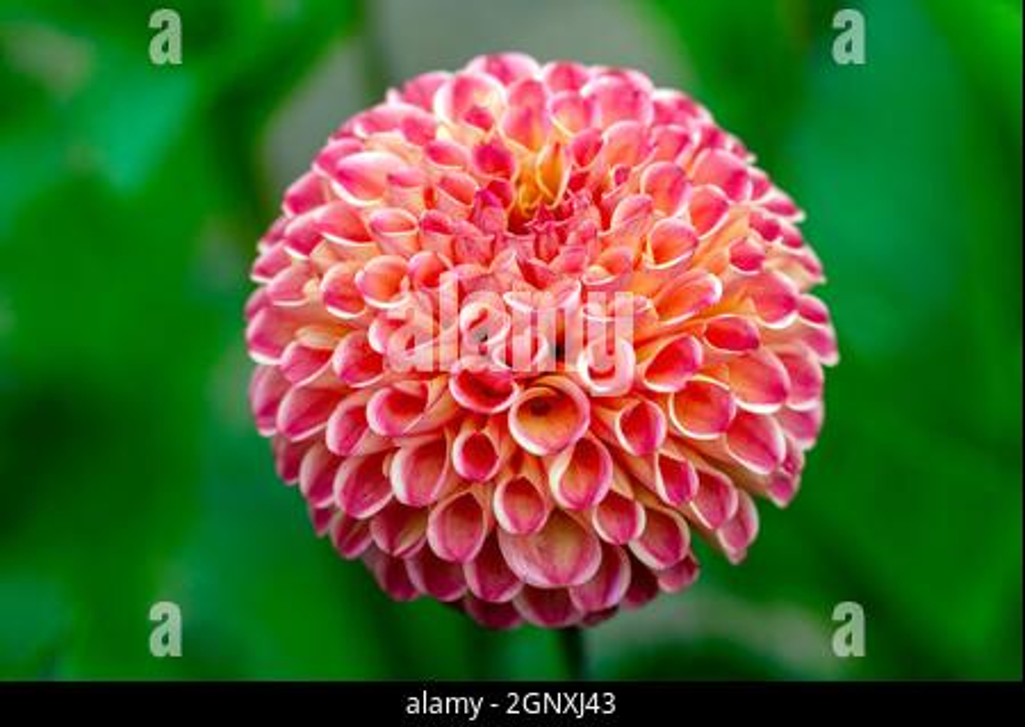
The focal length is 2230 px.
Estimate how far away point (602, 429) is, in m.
0.246
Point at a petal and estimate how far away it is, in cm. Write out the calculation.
Position in the image: (552, 552)
Edge pixels: (502, 552), (600, 552)
Size in the image = 600 - 502 = 98 px
Actual size ≈ 1.1 cm
Depth = focal length × actual size / size in the image = 2230 × 1.1 / 98 = 25.0 cm
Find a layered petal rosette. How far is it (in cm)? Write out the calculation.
Position in the image: (538, 342)
Edge pixels: (256, 292), (821, 393)
Size in the image = √((821 - 256)² + (393 - 292)²) = 574 px
Actual size ≈ 6.4 cm
Depth = focal length × actual size / size in the image = 2230 × 6.4 / 574 = 24.9 cm
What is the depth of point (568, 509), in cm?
24.3
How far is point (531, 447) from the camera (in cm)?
24.1
